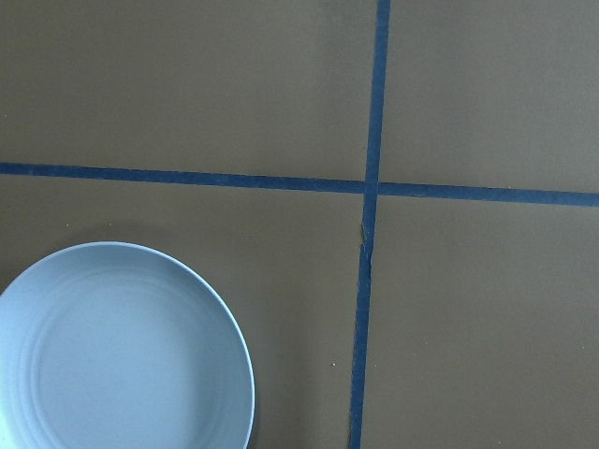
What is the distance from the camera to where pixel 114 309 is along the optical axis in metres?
0.358

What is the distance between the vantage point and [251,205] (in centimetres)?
35.5

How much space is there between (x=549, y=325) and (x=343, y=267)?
16.4cm

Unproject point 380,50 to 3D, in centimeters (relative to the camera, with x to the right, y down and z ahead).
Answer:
(6.4, -13.9, 34.7)

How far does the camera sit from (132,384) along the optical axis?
1.173 ft

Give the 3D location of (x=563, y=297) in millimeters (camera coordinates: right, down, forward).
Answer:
(203, 58, 333)

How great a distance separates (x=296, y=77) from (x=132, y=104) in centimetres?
14.0

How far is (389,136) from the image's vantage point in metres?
0.346

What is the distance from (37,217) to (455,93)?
0.363 metres

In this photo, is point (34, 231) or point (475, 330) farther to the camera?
point (34, 231)

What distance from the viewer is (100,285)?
0.355 metres

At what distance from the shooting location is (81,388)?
360 mm

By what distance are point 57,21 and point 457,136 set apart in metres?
0.352

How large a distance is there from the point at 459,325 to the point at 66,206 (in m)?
0.339

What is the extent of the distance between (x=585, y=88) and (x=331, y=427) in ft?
1.092

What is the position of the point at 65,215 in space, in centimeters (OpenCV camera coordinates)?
(-20.1, -0.6, 37.0)

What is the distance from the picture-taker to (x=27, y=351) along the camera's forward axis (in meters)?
0.358

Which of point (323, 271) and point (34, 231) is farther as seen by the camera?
point (34, 231)

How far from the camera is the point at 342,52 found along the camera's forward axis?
35.0 centimetres

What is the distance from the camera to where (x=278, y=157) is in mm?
354

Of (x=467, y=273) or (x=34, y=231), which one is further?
(x=34, y=231)
